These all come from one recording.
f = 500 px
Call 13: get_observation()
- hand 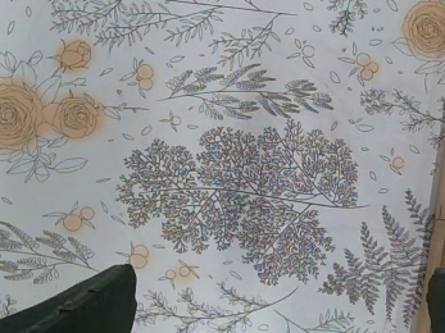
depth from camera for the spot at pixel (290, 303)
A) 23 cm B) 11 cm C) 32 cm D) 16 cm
C) 32 cm
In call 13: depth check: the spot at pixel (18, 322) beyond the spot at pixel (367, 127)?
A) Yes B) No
B) No
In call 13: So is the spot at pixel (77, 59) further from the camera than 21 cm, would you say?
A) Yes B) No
A) Yes
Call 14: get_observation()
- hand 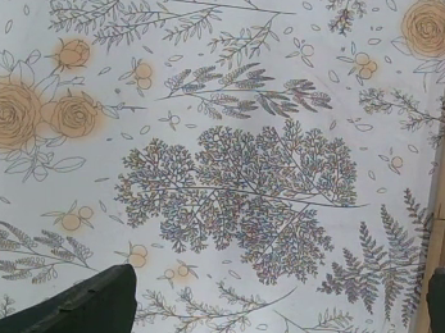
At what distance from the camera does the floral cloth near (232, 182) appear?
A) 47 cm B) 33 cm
B) 33 cm
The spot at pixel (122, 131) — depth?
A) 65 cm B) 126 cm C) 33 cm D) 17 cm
C) 33 cm
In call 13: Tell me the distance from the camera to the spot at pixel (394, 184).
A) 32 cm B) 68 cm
A) 32 cm
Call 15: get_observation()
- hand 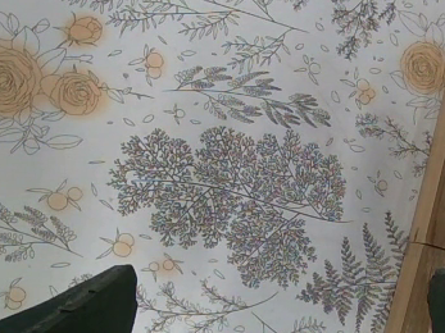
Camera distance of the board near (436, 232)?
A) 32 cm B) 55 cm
A) 32 cm
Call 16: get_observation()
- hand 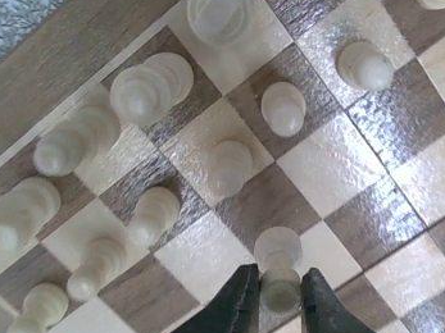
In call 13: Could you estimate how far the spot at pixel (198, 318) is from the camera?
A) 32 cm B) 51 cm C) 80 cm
A) 32 cm
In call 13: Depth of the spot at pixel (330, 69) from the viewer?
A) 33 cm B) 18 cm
A) 33 cm
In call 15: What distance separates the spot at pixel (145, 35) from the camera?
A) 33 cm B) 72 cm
A) 33 cm
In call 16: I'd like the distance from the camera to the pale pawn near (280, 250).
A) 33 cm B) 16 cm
B) 16 cm
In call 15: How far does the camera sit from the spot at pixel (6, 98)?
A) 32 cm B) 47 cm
A) 32 cm
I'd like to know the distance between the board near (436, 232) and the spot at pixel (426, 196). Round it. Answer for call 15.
3 cm
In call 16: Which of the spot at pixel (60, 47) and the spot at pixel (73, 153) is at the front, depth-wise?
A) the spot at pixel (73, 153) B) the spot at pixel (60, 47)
A) the spot at pixel (73, 153)
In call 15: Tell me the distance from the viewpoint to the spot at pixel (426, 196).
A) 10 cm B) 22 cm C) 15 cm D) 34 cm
D) 34 cm
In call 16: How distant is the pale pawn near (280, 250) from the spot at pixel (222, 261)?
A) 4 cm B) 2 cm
A) 4 cm
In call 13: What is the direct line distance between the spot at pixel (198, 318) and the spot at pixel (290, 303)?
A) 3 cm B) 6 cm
B) 6 cm
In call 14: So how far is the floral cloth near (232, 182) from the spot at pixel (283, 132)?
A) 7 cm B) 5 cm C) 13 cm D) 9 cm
B) 5 cm
